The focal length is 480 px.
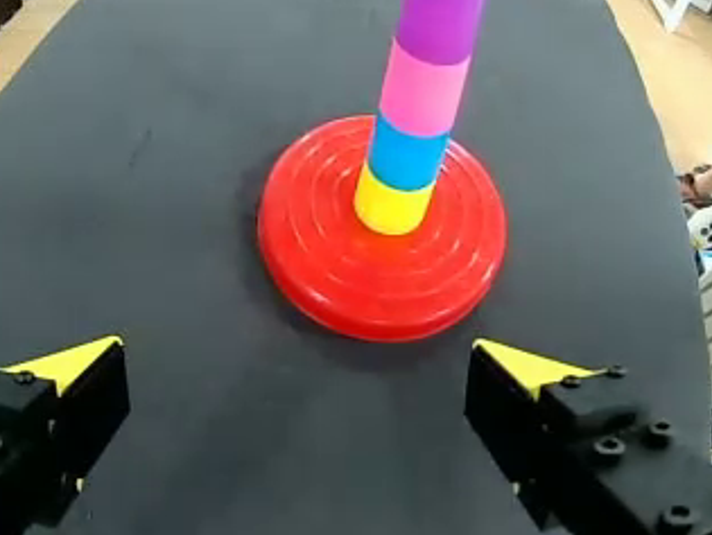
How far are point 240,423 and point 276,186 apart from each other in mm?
155

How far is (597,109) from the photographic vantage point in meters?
0.436

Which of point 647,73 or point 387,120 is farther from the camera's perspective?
point 647,73

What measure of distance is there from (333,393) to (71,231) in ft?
0.690

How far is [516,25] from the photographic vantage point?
0.487 metres

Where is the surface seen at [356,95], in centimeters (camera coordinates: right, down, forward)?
(0.2, -14.7, 39.2)

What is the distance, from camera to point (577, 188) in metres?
0.379

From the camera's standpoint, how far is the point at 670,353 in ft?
1.038

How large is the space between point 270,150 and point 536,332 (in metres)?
0.239

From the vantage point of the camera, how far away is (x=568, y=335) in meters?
0.314

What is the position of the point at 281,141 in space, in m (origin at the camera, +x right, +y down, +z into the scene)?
(-0.058, -0.098, 0.357)

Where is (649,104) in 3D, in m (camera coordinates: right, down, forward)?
(0.354, -0.169, 0.462)

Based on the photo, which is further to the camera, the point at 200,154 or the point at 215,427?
the point at 200,154

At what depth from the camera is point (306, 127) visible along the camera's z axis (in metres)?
0.367

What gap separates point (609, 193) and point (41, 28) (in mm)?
1879

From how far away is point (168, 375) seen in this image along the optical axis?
0.265 metres

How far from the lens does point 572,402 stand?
7.5 centimetres

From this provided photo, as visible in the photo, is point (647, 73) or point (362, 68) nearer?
point (362, 68)

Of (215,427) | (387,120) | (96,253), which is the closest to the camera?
(387,120)

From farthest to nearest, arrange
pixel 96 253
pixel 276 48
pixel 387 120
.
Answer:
pixel 276 48, pixel 96 253, pixel 387 120

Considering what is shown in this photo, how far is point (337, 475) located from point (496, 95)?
1.155 ft

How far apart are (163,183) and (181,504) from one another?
22.2 cm

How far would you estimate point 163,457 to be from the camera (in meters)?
0.242
